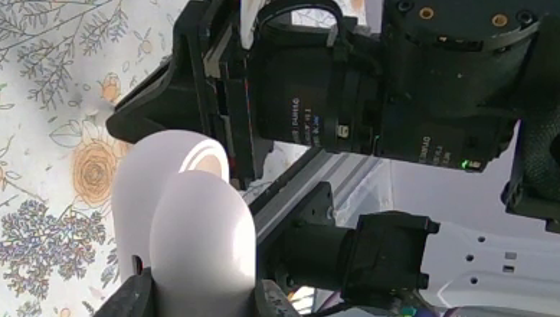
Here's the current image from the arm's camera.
- the spot at pixel (107, 313) camera distance: 0.110 meters.
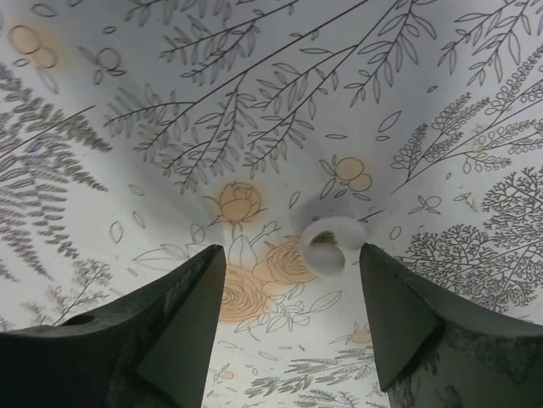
- the spot at pixel (489, 189) camera distance: 0.132 meters.
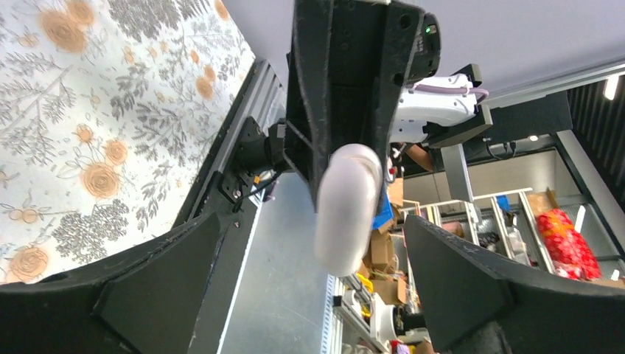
- the spot at pixel (435, 69) camera distance: 0.279 meters.
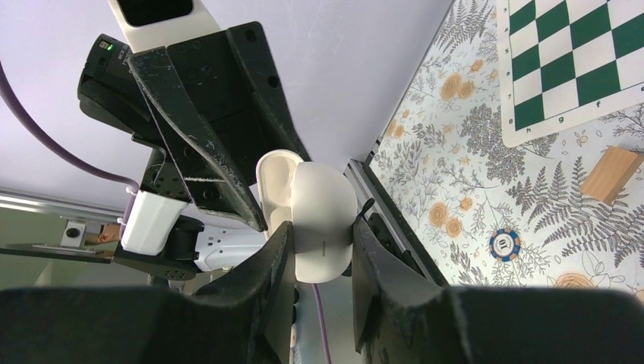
- the spot at pixel (582, 206) camera distance: 0.328 meters.
